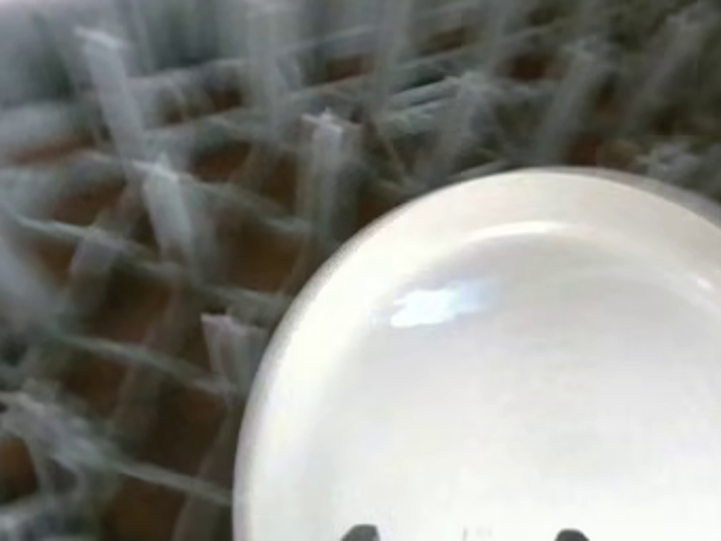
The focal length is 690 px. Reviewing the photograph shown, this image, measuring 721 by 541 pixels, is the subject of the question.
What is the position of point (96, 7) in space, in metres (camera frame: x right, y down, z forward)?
(-0.099, -0.100, 0.284)

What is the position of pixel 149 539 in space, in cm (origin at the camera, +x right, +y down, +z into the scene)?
(-7.4, 9.6, 24.9)

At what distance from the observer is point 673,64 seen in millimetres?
338

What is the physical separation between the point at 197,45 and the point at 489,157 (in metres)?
0.136

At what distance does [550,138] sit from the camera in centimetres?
32.9

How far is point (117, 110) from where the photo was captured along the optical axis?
0.996 ft

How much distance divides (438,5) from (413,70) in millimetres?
31

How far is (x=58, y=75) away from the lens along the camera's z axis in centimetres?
29.2

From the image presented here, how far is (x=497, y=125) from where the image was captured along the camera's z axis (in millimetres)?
329

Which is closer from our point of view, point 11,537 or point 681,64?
point 11,537

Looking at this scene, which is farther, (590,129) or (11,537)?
(590,129)

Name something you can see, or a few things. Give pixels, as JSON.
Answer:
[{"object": "white plate", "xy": [588, 375]}]

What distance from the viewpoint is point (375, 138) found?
32.1cm

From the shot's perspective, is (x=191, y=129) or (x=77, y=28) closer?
(x=77, y=28)

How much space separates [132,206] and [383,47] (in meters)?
0.129

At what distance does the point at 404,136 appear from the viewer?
32.4 centimetres

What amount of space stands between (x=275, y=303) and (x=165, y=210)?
61mm

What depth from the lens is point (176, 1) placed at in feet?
0.951
